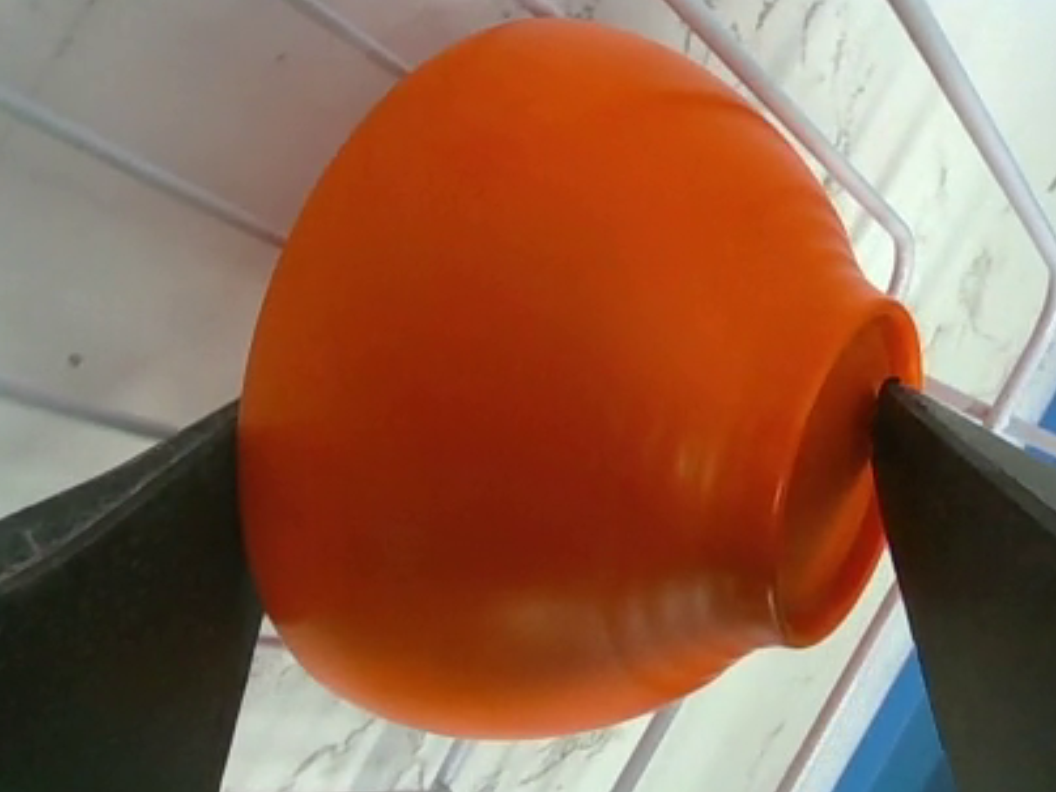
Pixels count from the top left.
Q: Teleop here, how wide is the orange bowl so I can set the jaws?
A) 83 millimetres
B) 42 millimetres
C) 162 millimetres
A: A) 83 millimetres
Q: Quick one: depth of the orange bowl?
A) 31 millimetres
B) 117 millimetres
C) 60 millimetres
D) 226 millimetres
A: B) 117 millimetres
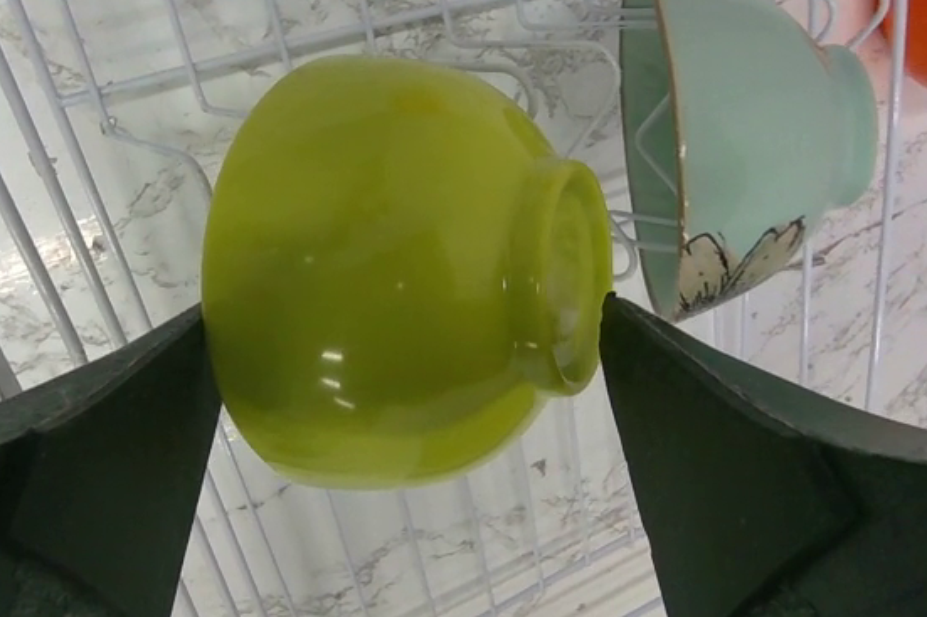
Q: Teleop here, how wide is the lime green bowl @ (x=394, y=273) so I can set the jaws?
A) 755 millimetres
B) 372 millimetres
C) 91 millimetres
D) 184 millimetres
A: C) 91 millimetres
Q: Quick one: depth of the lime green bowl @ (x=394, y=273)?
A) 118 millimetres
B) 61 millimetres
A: A) 118 millimetres
